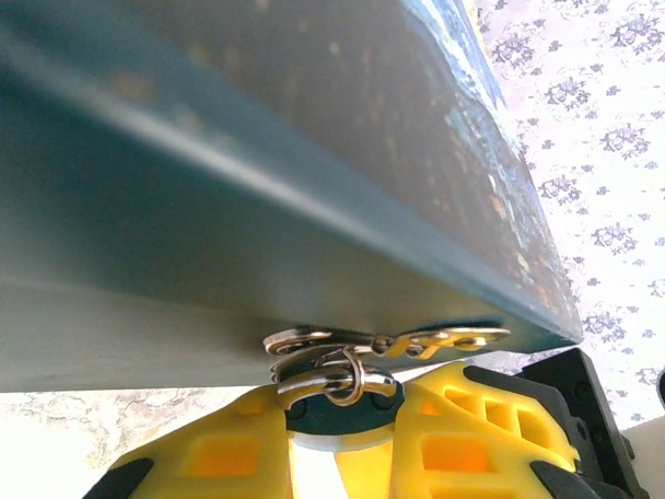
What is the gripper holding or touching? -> The gripper is at the shiny metal ring and clasp hanging from the dark object.
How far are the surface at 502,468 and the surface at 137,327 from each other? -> 2.3 in
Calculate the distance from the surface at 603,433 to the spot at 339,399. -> 4.2 in
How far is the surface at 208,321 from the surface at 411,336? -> 1.5 in
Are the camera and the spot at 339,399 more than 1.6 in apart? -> yes
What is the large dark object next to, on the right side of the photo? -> It is next to a pale surface with a purple flower pattern.
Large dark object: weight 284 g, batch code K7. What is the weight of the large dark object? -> The large dark object weighs 284 g.
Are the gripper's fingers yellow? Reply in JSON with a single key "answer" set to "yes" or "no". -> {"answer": "yes"}
